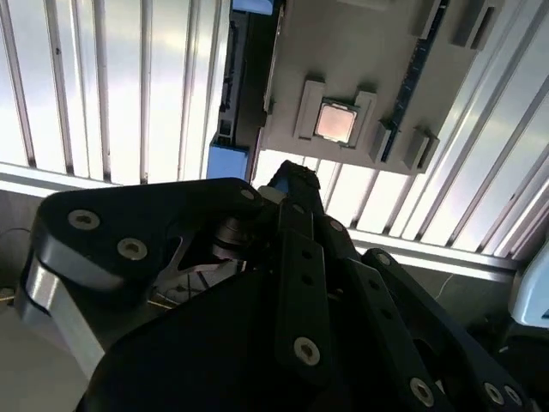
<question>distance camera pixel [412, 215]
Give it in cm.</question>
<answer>38.4 cm.</answer>
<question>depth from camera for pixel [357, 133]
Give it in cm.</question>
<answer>31.7 cm.</answer>
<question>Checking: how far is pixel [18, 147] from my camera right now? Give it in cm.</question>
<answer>35.3 cm.</answer>
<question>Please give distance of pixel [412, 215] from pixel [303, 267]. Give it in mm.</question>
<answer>333 mm.</answer>
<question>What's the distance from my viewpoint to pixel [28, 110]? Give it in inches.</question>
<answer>13.1 in.</answer>
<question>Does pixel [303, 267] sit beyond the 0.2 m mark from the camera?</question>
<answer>No.</answer>
